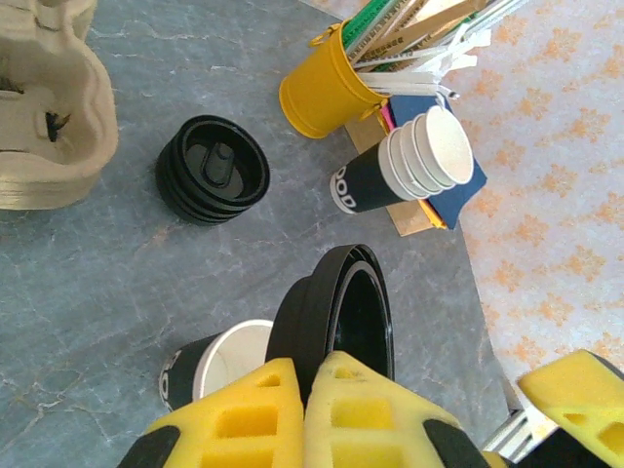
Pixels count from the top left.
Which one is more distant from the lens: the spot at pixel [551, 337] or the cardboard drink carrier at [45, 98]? the spot at pixel [551, 337]
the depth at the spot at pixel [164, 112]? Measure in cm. 37.8 cm
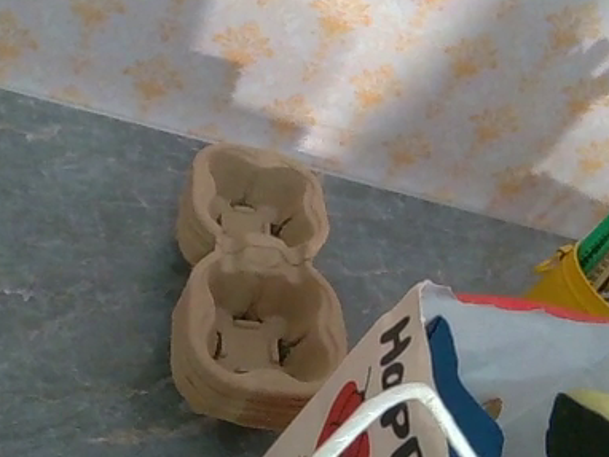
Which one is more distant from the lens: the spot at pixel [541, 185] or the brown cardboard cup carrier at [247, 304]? the spot at pixel [541, 185]
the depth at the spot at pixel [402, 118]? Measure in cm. 66.8 cm
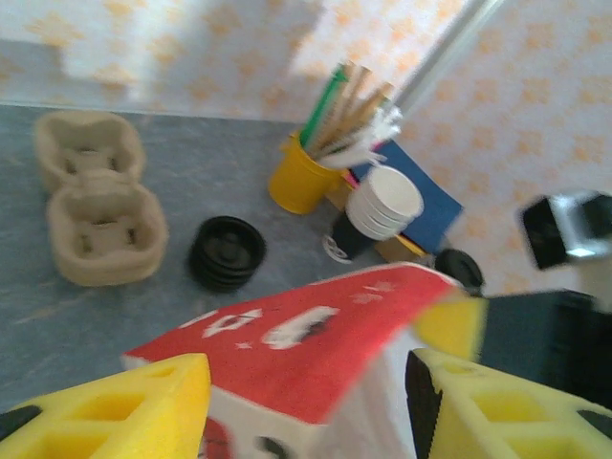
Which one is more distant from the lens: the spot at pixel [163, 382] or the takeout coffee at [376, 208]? the takeout coffee at [376, 208]
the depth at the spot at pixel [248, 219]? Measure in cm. 58.8 cm
